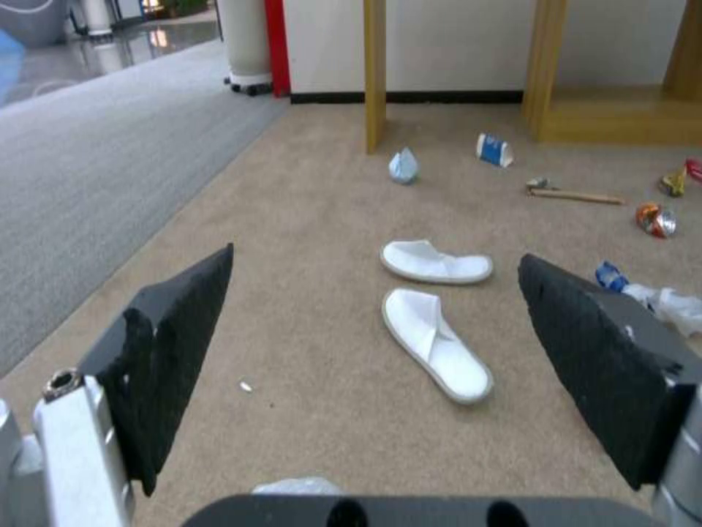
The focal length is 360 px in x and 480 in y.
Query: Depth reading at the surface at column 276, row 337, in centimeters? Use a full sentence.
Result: In this image, the depth of the surface at column 276, row 337 is roughly 71.4 cm.
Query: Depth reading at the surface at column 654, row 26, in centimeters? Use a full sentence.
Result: In this image, the depth of the surface at column 654, row 26 is roughly 152.0 cm.
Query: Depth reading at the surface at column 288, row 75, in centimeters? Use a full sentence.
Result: In this image, the depth of the surface at column 288, row 75 is roughly 206.0 cm.
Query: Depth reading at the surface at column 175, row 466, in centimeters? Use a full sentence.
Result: In this image, the depth of the surface at column 175, row 466 is roughly 53.5 cm.
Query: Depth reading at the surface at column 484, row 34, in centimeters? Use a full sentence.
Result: In this image, the depth of the surface at column 484, row 34 is roughly 168.1 cm.
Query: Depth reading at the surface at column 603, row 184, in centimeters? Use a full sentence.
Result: In this image, the depth of the surface at column 603, row 184 is roughly 108.4 cm.
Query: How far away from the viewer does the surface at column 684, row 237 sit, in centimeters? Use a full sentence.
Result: The distance from the camera to the surface at column 684, row 237 is 86.1 cm.
